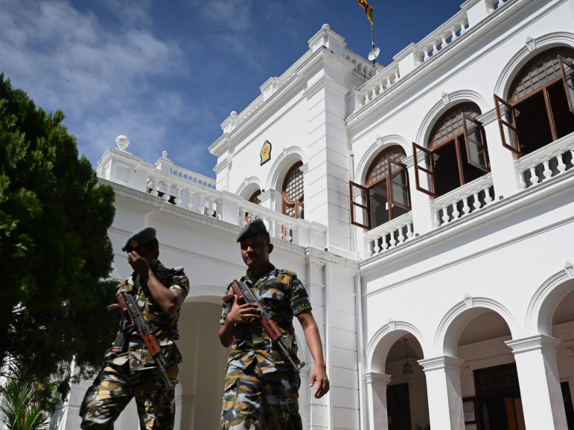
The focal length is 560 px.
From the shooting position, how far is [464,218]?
977 centimetres

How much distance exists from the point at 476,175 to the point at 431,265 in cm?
322

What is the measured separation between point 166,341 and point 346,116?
34.4 ft

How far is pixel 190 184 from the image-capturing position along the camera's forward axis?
10.1 metres

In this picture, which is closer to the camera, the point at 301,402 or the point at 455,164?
the point at 301,402

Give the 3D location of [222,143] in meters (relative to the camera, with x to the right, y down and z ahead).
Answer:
(-1.95, -2.19, 16.91)

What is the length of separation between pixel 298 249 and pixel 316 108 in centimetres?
383

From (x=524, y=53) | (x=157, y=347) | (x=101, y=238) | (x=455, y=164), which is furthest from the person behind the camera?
(x=455, y=164)

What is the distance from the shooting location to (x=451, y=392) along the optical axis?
31.0ft

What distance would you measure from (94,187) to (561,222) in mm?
6973

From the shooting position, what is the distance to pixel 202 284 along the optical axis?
960 cm

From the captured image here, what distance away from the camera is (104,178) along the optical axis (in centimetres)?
899

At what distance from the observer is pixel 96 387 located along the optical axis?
3.22 metres

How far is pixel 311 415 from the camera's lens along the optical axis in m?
9.96

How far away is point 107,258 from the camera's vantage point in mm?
4473

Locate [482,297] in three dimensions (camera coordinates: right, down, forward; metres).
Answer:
(3.23, 1.38, 9.37)

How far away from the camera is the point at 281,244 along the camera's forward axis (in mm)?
10621

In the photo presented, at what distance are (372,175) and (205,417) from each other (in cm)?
647

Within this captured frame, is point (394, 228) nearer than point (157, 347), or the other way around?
point (157, 347)

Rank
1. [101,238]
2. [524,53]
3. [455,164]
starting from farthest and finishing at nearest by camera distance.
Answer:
[455,164] > [524,53] > [101,238]

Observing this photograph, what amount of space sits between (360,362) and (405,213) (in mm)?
3375

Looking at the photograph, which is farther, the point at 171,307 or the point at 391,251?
the point at 391,251

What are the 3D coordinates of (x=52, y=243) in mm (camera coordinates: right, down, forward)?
(-1497, 183, 3508)
